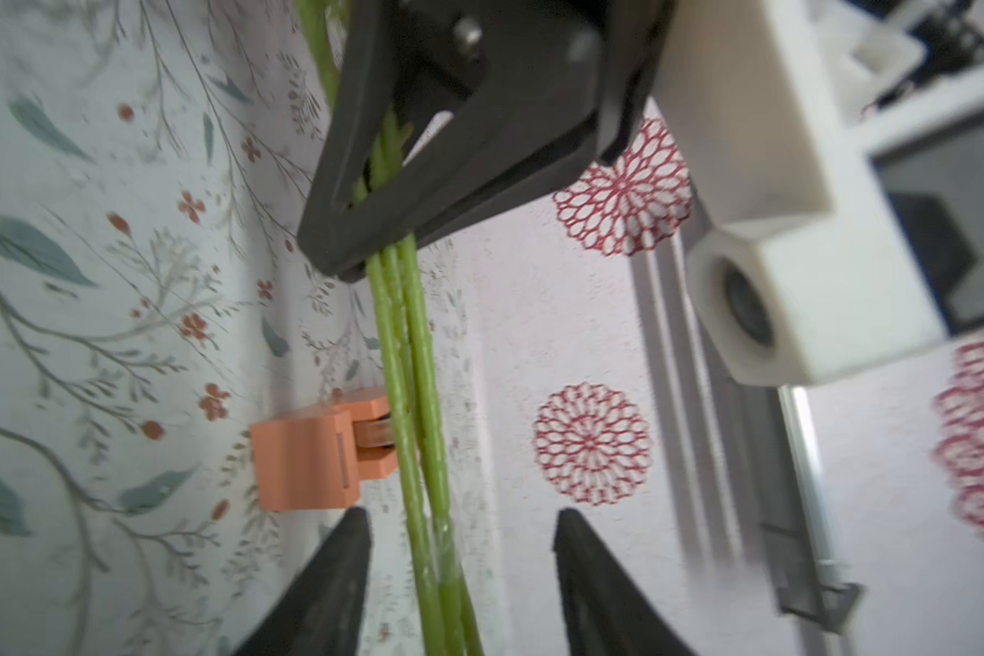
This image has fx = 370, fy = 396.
Question: What direction, left or right, puts the gripper in line with the orange tape dispenser at (306, 455)?
Answer: left

Question: How deep is the orange tape dispenser at (306, 455) relative to the fingertips, in the gripper's pointing direction? Roughly is fine.
Answer: ~76 millimetres

